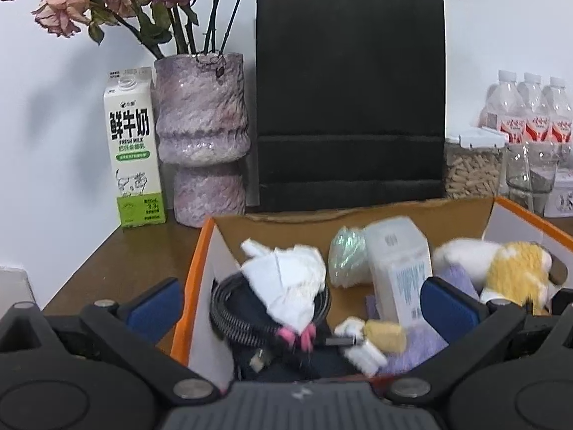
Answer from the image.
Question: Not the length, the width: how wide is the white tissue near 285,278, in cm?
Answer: That'd be about 4.7 centimetres.

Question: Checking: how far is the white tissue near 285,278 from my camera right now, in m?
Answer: Looks like 0.242 metres.

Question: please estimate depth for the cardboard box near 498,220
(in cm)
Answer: 38.8 centimetres, roughly.

